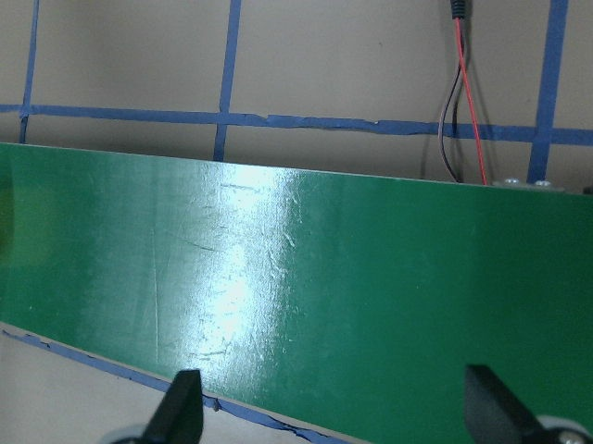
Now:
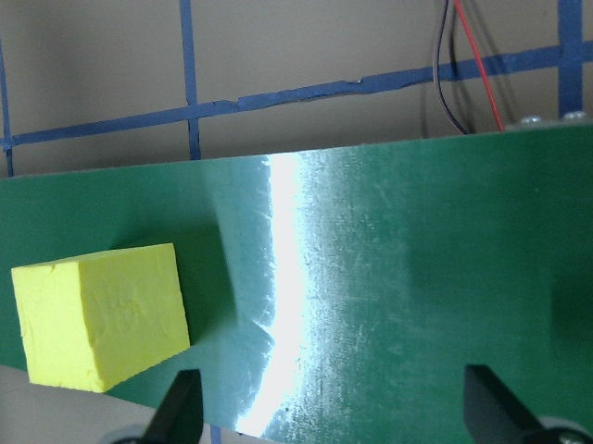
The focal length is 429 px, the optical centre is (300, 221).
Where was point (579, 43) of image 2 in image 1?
[550, 129]
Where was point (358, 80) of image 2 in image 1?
[375, 122]
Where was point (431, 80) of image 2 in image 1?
[435, 133]
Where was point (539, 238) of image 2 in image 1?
[506, 268]
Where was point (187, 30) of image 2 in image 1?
[231, 47]
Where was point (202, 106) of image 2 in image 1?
[233, 115]
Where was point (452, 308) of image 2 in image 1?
[434, 312]
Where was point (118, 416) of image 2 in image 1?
[93, 384]
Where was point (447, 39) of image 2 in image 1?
[453, 104]
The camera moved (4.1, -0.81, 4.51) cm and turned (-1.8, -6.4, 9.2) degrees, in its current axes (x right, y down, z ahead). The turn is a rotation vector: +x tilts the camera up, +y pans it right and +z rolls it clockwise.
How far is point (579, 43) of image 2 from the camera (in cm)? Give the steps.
Match in image 1: (550, 129)
Lens distortion: small
Without the rotation = (550, 129) rotated by (1.8, 6.4, -9.2) degrees = (600, 61)
Parallax in x = 600 - 579 = 21 px
Pixels from centre = 600 - 300 = 300 px
Depth = (focal length × move right - pixels from centre × move ahead) / parallax = (429 × 4.1 - 300 × 4.51) / 21 = (1758.9 - 1353) / 21 = 405.9 / 21 = 19.3 cm
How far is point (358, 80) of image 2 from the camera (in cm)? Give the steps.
Match in image 1: (375, 122)
Lens distortion: small
Without the rotation = (375, 122) rotated by (1.8, 6.4, -9.2) degrees = (408, 90)
Parallax in x = 408 - 358 = 50 px
Pixels from centre = 408 - 300 = 108 px
Depth = (focal length × move right - pixels from centre × move ahead) / parallax = (429 × 4.1 - 108 × 4.51) / 50 = (1758.9 - 487.08) / 50 = 1271.82 / 50 = 25.4 cm
